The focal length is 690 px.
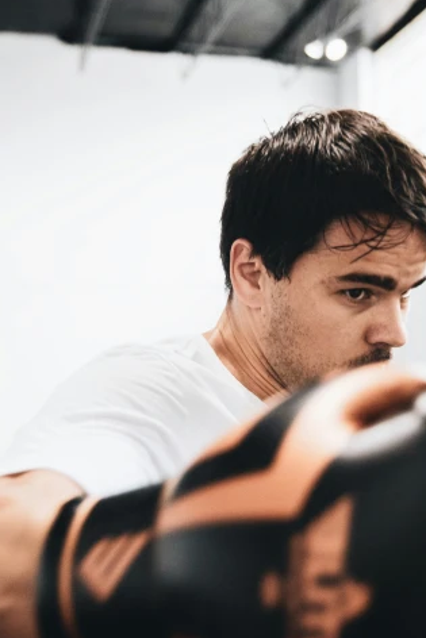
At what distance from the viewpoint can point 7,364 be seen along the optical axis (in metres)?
5.67

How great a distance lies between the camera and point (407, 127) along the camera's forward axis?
19.4 feet

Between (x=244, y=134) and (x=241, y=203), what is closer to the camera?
(x=241, y=203)

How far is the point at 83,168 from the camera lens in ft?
19.8

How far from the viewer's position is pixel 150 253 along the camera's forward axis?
6.09 meters

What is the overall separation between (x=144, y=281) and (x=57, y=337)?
0.88m

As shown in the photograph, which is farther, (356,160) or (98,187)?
(98,187)

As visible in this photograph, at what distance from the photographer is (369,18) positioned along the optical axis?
596 cm

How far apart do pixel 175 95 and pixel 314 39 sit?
129 cm

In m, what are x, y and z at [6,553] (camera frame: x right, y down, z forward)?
(-0.11, 0.13, 0.37)

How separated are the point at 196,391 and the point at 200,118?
595 cm

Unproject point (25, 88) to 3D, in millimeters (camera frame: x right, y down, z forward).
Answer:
(-1593, -1944, 6014)

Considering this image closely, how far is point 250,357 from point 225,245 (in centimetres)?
28

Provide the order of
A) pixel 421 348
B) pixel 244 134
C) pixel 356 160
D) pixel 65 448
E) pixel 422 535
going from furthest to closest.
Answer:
pixel 244 134 > pixel 421 348 > pixel 356 160 > pixel 65 448 > pixel 422 535

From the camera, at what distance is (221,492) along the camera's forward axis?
0.96 ft

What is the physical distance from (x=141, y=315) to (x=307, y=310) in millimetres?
5079

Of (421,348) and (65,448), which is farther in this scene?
(421,348)

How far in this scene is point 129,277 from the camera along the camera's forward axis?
6.00m

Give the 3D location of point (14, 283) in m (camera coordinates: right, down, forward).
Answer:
(-1.64, -0.29, 5.74)

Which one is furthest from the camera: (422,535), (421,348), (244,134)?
(244,134)

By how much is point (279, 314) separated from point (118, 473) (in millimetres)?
479

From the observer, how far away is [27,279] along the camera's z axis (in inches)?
227

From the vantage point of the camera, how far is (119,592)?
0.97ft
